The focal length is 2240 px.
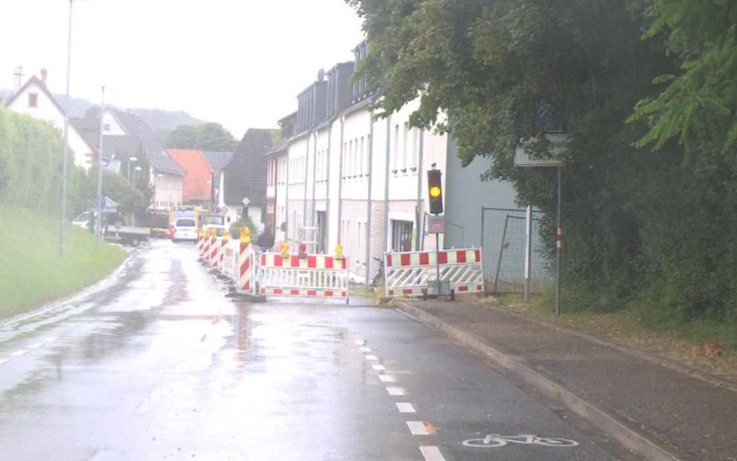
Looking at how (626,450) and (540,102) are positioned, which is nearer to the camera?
(626,450)

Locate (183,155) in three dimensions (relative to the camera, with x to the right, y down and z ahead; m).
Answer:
(-4.07, -1.66, 49.36)

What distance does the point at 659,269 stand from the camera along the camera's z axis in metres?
31.6

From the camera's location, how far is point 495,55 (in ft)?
90.2

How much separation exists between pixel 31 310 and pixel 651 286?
10.8 metres

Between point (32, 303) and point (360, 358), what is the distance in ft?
34.7

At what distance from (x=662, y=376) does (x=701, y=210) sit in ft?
25.8

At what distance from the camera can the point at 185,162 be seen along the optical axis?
49.3 meters

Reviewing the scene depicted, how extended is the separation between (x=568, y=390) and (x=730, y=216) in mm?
7359

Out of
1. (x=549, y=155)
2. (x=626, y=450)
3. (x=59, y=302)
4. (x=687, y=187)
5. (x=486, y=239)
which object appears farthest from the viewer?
(x=486, y=239)

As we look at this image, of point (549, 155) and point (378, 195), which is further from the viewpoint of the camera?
point (378, 195)

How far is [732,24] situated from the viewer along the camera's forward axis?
16.2 m

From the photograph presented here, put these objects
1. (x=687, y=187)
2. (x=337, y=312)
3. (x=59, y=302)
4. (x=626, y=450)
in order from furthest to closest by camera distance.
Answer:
1. (x=337, y=312)
2. (x=59, y=302)
3. (x=687, y=187)
4. (x=626, y=450)

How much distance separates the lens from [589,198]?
1532 inches

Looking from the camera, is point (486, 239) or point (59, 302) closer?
point (59, 302)

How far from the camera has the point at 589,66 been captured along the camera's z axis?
34054 mm

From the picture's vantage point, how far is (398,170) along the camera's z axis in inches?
2783

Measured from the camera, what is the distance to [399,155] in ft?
232

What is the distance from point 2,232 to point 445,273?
995 centimetres

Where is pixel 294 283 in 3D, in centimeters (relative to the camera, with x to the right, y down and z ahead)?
(-163, 117, 4948)

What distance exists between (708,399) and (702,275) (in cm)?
1091

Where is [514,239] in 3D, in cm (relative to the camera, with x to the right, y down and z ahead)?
(370, 22, 5664)

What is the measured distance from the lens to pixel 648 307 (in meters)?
36.8
